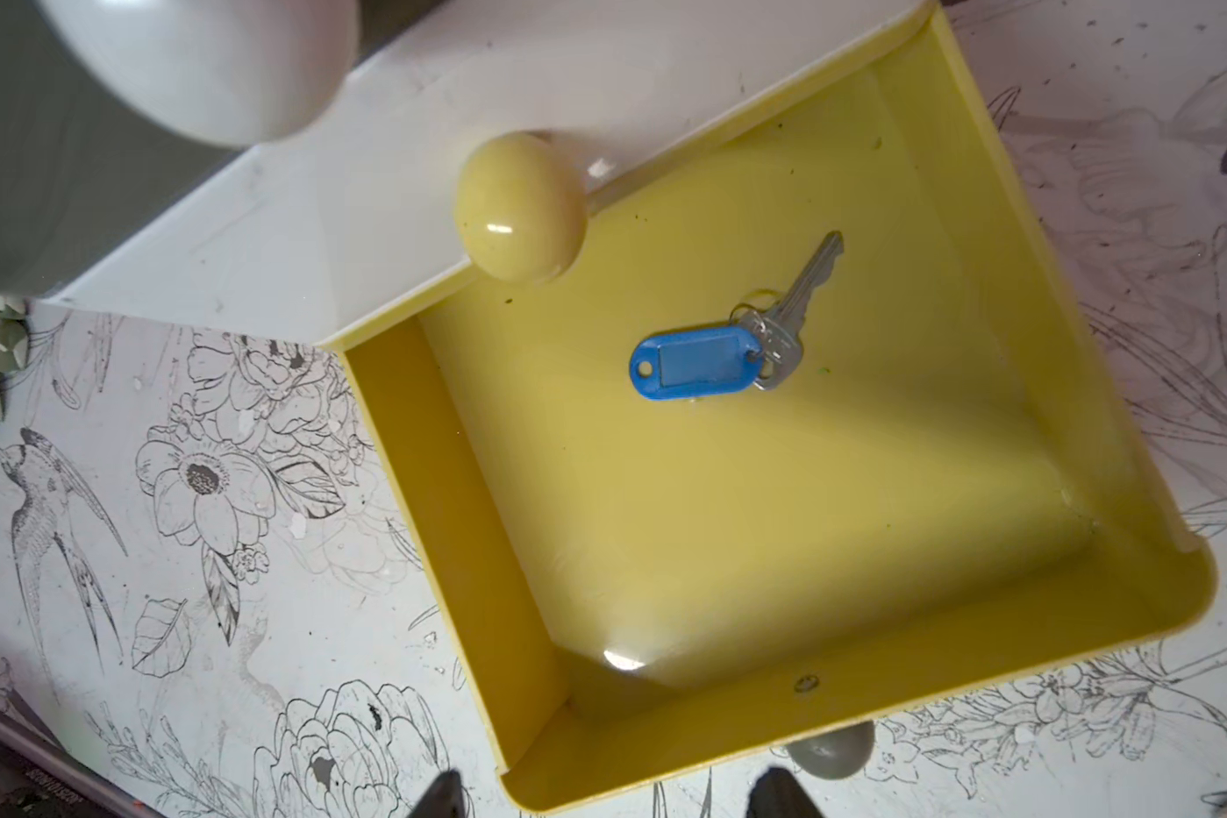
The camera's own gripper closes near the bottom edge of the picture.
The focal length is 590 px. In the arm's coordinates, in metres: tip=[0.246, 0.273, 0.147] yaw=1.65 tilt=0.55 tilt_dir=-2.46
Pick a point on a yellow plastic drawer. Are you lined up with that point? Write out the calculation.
Yellow plastic drawer: pixel (716, 576)
Spot straight below the gripper: (733, 607)
Error right in the picture ≈ -0.006 m
Error up in the picture ≈ 0.012 m
Picture right, in the arm's axes = (cos(yaw), sin(yaw)) = (cos(1.65), sin(1.65)) = (-0.079, 0.997)
Picture up, in the arm's axes = (-sin(yaw), cos(yaw)) = (-0.997, -0.079)
Move = error right * picture right + error up * picture up = -0.006 * (-0.079, 0.997) + 0.012 * (-0.997, -0.079) = (-0.011, -0.007) m
New position = tip + move = (0.246, 0.273) + (-0.011, -0.007) = (0.235, 0.266) m
Length of the move = sqrt((-0.011)^2 + (-0.007)^2) = 0.013 m
Lined up (within 0.02 m)? 0.013 < 0.02, so yes
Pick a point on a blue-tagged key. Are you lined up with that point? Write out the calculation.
Blue-tagged key: pixel (709, 360)
Spot straight below the gripper: (733, 607)
Error right in the picture ≈ -0.008 m
Error up in the picture ≈ 0.086 m
Picture right, in the arm's axes = (cos(yaw), sin(yaw)) = (cos(1.65), sin(1.65)) = (-0.079, 0.997)
Picture up, in the arm's axes = (-sin(yaw), cos(yaw)) = (-0.997, -0.079)
Move = error right * picture right + error up * picture up = -0.008 * (-0.079, 0.997) + 0.086 * (-0.997, -0.079) = (-0.085, -0.015) m
New position = tip + move = (0.246, 0.273) + (-0.085, -0.015) = (0.161, 0.258) m
Length of the move = sqrt((-0.085)^2 + (-0.015)^2) = 0.086 m
Lined up (within 0.02 m)? 0.086 >= 0.02, so no
